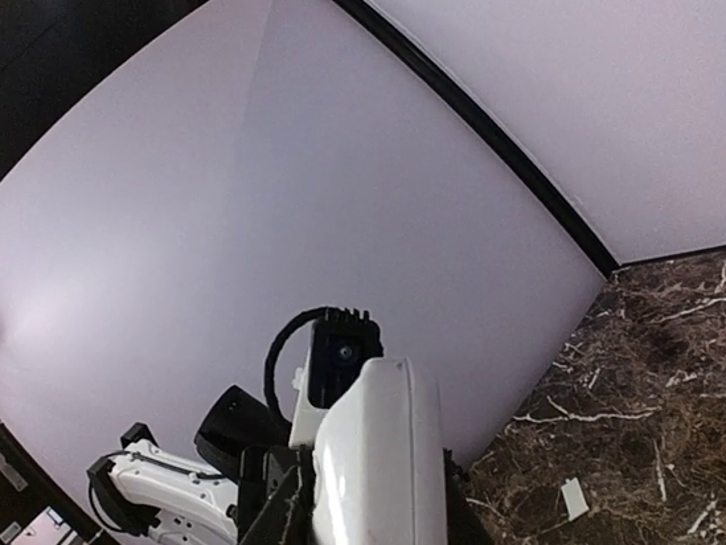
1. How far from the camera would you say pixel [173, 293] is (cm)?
About 67.3cm.
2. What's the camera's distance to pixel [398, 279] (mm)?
About 752mm.
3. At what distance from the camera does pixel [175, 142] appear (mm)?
About 697mm.
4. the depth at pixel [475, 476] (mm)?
About 657mm.
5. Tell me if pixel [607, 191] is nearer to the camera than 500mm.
No.
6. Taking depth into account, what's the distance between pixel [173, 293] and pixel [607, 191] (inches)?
About 29.4in.
